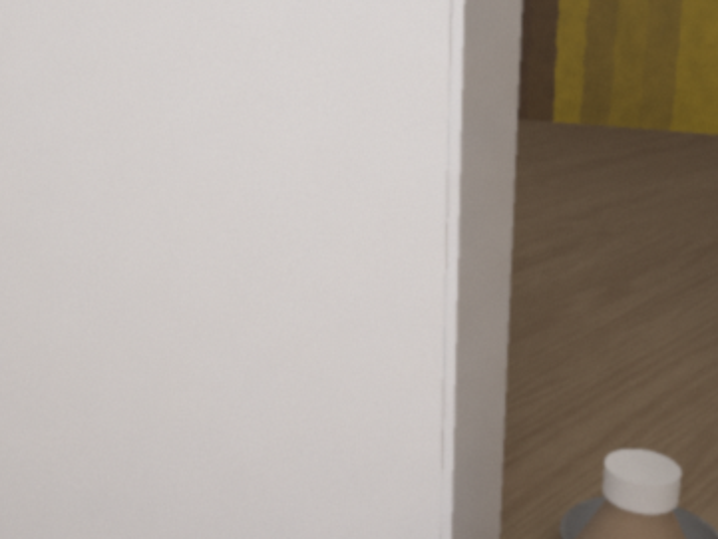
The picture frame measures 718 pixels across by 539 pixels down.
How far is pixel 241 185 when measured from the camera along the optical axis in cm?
30.3

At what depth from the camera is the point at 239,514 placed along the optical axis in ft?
1.129

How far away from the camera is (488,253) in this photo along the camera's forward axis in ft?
1.198

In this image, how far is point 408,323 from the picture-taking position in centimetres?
29.9

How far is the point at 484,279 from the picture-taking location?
0.359 metres

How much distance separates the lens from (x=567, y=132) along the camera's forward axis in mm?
2753

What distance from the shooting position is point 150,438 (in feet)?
1.138

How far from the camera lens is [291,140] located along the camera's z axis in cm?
29.3
